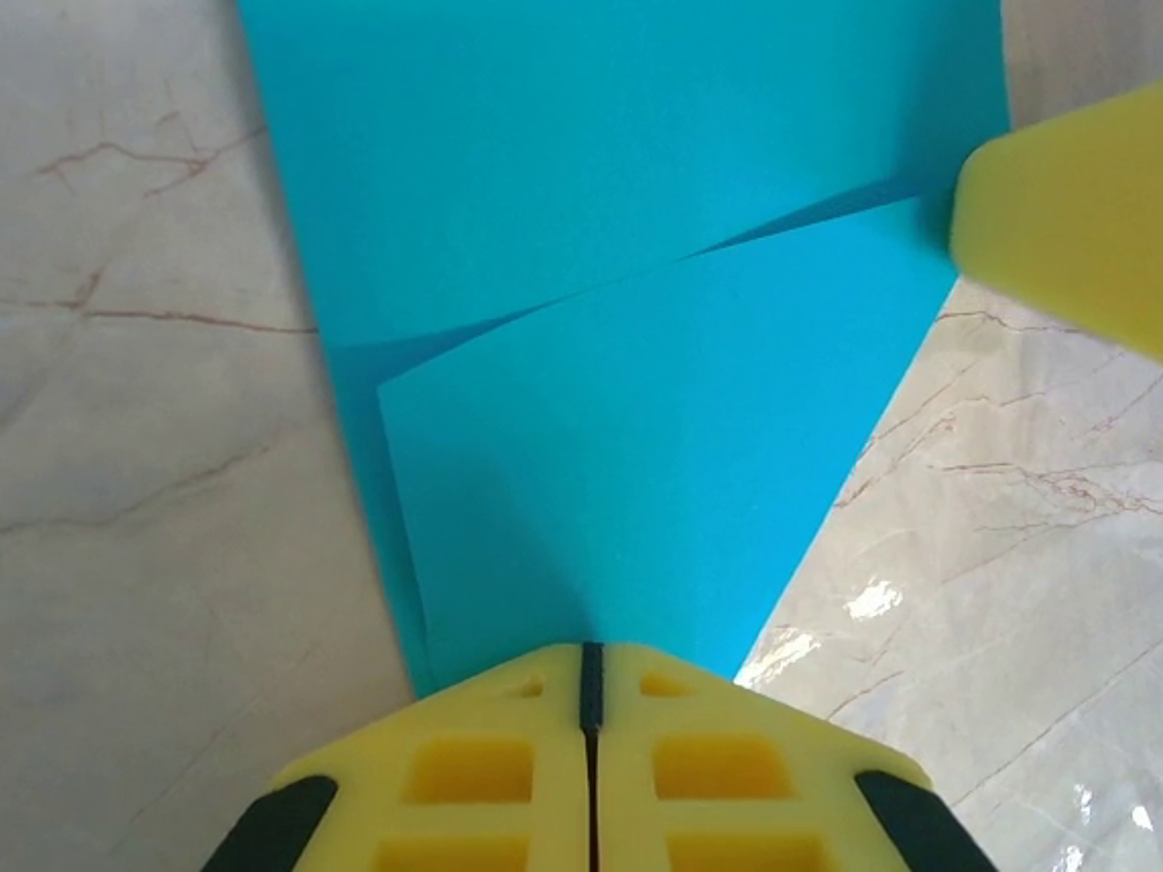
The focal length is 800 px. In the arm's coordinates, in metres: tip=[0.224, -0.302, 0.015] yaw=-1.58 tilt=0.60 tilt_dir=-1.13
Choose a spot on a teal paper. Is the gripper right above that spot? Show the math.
Teal paper: at (535, 98)
Going straight down, the gripper lands at: (582, 680)
Gap right in the picture ≈ -0.006 m
Gap up in the picture ≈ 0.065 m
Picture right, in the arm's axes = (cos(yaw), sin(yaw)) = (cos(-1.58), sin(-1.58)) = (-0.009, -1.000)
Picture up, in the arm's axes = (-sin(yaw), cos(yaw)) = (1.000, -0.009)
Move = gap right × picture right + gap up × picture up = -0.006 × (-0.009, -1.000) + 0.065 × (1.000, -0.009) = (0.065, 0.005) m
Target = tip + move = (0.224, -0.302) + (0.065, 0.005) = (0.289, -0.297) m
Length of the move = √(0.065² + 0.005²) = 0.065 m
Lined up (within 0.02 m)? 0.065 ≥ 0.02, so no
